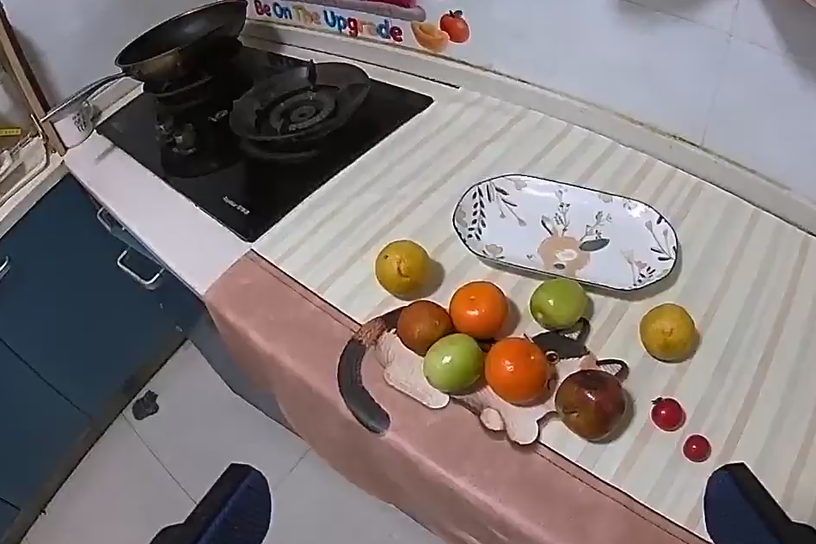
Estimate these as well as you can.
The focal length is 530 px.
Q: In a mirrored copy of this image, which would be further right, the dark red pomegranate or the brown fruit located at (423,324)?
A: the brown fruit
Q: With pixel rows counted downward from the top edge, which has the smaller row number, the dark red pomegranate or the brown fruit located at (423,324)?
A: the brown fruit
Q: Moving leftward in the image from the brown fruit located at (423,324), is the gripper heading toward or away from the dark red pomegranate?
A: away from
Q: Calling sorted(objects, key=lambda o: o.y) on pixel coordinates with y pointing down, which is last, the dark red pomegranate or the brown fruit located at (423,324)?
A: the dark red pomegranate
